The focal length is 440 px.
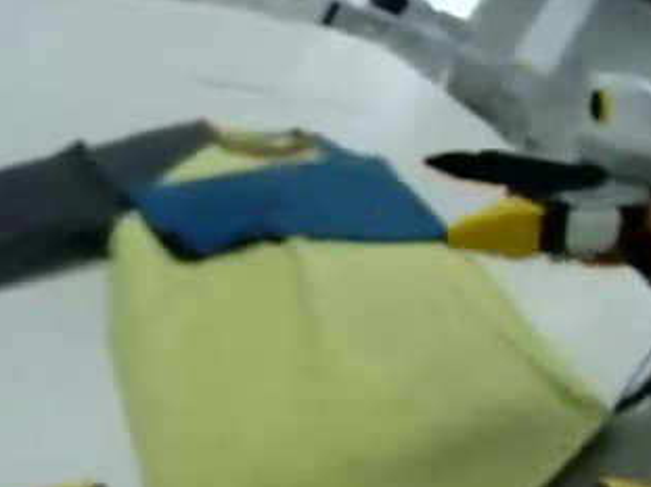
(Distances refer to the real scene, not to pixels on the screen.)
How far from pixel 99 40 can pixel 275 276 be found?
525 mm

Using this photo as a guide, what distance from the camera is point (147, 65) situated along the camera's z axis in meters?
0.541

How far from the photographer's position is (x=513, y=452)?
26.5cm

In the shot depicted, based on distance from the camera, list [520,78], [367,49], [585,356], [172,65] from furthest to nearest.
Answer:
[520,78]
[367,49]
[172,65]
[585,356]

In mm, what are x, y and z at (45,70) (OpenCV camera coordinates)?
(-346, -227, 443)

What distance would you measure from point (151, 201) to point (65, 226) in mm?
69

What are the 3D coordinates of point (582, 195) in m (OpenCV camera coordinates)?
(0.140, -0.030, 0.214)

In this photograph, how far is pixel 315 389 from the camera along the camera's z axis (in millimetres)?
250

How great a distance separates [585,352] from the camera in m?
0.407

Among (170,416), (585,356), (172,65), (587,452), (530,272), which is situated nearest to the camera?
(170,416)

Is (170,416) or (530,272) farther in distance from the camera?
(530,272)

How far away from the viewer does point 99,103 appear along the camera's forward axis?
16.48 inches

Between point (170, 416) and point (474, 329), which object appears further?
point (474, 329)

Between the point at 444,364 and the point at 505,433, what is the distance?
0.069 m

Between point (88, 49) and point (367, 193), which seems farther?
point (88, 49)

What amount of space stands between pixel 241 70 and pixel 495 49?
4.225 meters

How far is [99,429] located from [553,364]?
36.5 cm

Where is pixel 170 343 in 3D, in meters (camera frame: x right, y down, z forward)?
(-0.087, 0.054, 0.233)

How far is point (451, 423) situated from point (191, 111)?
1.351 ft

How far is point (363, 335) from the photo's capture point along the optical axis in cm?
30.2

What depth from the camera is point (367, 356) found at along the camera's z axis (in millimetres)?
288

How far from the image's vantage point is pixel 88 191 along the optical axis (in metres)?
0.307

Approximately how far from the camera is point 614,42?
401.2 centimetres
